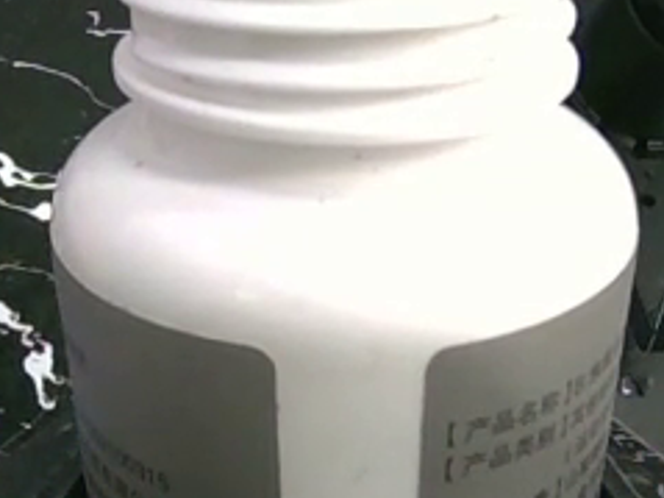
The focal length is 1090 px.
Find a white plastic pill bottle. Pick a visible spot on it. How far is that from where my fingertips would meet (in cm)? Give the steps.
Where the fingertips would meet: at (343, 401), depth ≈ 14.9 cm
White plastic pill bottle: at (348, 390), depth ≈ 7.7 cm
Forward = object depth - fingertip depth = 7.7 - 14.9 = -7.2 cm
Right of the fingertips ≈ 0.1 cm
Down from the fingertips ≈ -1.0 cm
Straight-line distance = sqrt(forward^2 + right^2 + down^2) = sqrt((-7.2)^2 + 0.1^2 + (-1.0)^2) = 7.3 cm
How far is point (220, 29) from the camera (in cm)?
7.3
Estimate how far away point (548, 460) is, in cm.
8.7
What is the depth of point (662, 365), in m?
0.412
